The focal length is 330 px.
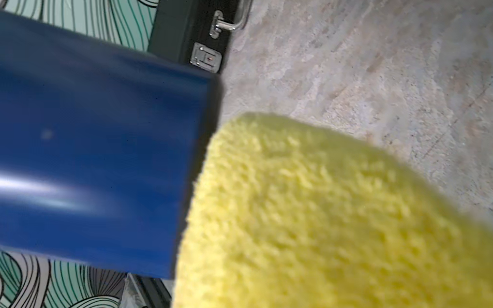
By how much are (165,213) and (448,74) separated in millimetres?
226

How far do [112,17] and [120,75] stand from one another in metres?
0.607

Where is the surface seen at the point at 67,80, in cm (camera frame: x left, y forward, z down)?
(4.3, 8.3, -1.6)

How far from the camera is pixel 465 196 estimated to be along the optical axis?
0.196 m

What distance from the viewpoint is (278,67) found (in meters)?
0.388

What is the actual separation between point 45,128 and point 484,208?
0.726 ft

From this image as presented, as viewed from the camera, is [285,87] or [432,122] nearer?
[432,122]

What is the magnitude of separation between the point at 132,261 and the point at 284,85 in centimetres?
31.5

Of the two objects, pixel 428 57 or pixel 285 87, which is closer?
pixel 428 57

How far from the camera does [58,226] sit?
8.0 cm

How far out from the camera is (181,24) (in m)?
0.488

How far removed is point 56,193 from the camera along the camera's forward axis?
7.8 cm

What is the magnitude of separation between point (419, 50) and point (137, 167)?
24.1 cm

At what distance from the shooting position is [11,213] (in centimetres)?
8.0

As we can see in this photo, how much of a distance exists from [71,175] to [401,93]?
0.240 meters

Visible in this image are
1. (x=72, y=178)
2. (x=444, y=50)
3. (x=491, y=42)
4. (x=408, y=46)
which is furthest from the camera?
(x=408, y=46)

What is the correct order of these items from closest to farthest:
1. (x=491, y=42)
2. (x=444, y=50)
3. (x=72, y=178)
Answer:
(x=72, y=178) < (x=491, y=42) < (x=444, y=50)

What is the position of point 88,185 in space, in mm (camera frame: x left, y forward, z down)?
(36, 77, 7)

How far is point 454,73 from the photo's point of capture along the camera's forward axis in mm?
219

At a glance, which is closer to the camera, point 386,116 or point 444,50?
point 444,50

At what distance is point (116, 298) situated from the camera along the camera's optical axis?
70.3 centimetres

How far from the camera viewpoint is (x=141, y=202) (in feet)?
0.249

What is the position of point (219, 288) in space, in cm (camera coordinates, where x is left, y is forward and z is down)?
(0.4, 5.0, 2.0)
